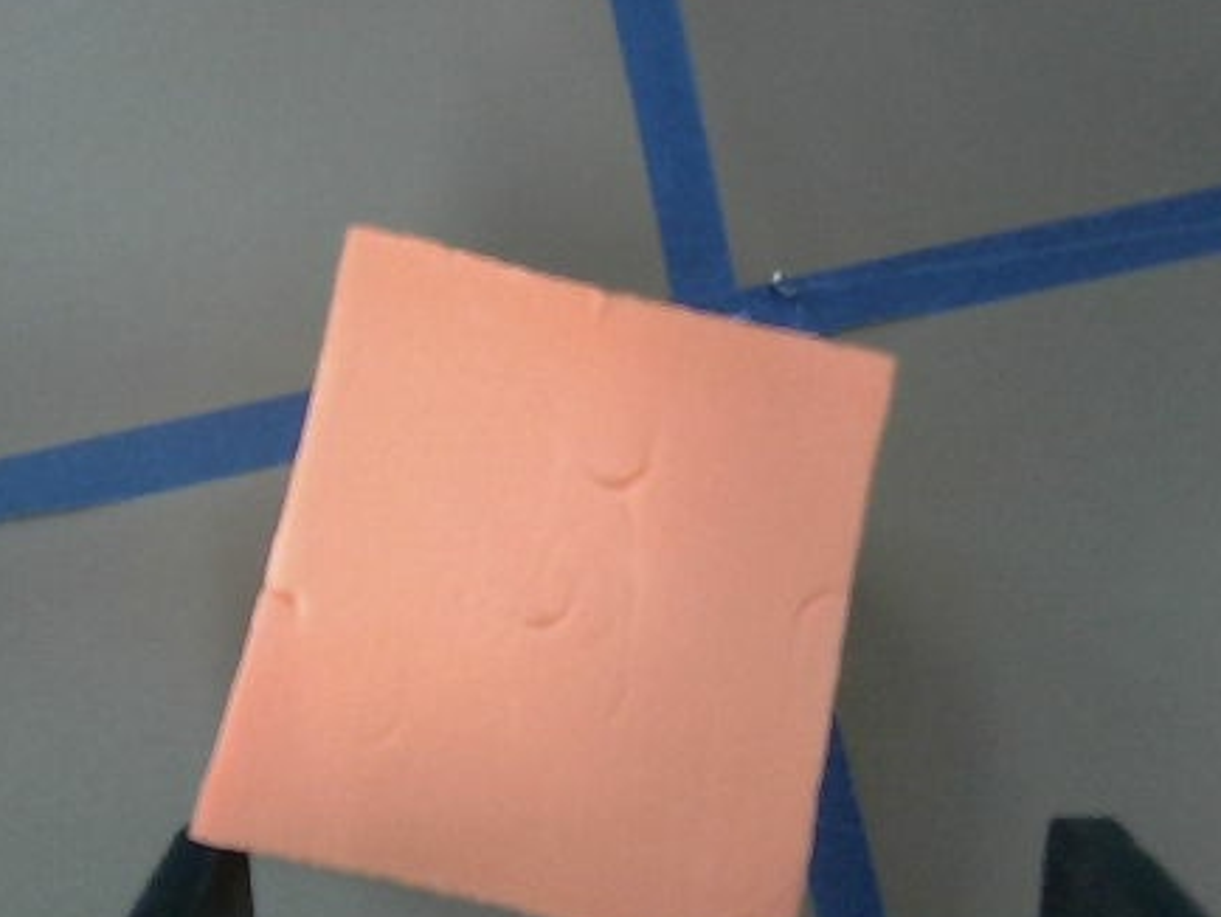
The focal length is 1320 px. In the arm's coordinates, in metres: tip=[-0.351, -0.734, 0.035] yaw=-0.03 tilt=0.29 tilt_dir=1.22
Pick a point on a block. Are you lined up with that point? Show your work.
Block: pixel (535, 682)
Where the gripper would land: (643, 862)
Error right in the image ≈ -0.015 m
Error up in the image ≈ 0.024 m
Image right, in the arm's axes = (cos(yaw), sin(yaw)) = (cos(-0.03), sin(-0.03)) = (1.000, -0.030)
Image up, in the arm's axes = (-sin(yaw), cos(yaw)) = (0.030, 1.000)
Move = error right · image right + error up · image up = -0.015 · (1.000, -0.030) + 0.024 · (0.030, 1.000) = (-0.014, 0.024) m
New position = tip + move = (-0.351, -0.734) + (-0.014, 0.024) = (-0.365, -0.710) m
Length of the move = √((-0.014)² + 0.024²) = 0.028 m
Lined up (within 0.02 m)? 0.028 ≥ 0.02, so no
